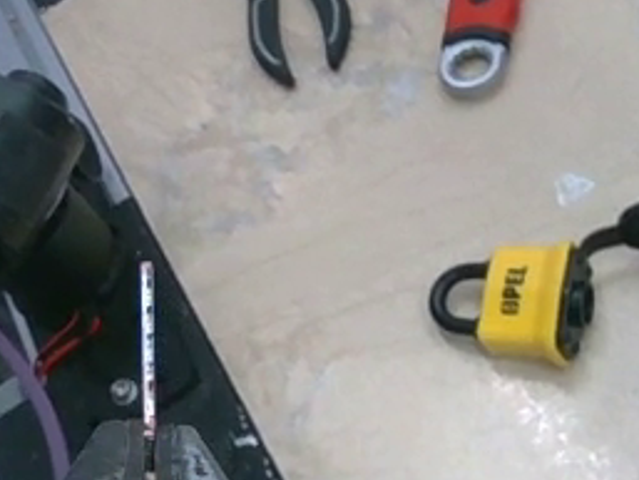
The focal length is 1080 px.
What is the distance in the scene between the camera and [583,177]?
0.510 metres

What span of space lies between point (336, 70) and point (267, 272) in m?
0.124

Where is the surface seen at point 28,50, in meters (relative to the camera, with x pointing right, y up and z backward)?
(-0.190, 0.123, -0.688)

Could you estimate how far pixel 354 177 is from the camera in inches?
21.76

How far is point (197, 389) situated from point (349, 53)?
204 mm

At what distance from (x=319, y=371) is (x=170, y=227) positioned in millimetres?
128

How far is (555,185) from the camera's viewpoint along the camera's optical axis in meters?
0.513

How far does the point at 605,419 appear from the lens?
1.479ft

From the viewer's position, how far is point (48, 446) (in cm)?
52.0

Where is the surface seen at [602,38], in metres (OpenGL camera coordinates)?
(0.133, 0.097, -0.545)

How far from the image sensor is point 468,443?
18.27 inches

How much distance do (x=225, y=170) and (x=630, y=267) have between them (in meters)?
0.216

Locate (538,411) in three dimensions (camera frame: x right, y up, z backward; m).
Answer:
(0.088, -0.071, -0.461)

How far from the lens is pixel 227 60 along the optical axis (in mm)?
626

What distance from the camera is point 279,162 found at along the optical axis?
574mm

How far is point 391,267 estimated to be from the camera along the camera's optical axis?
20.46 inches
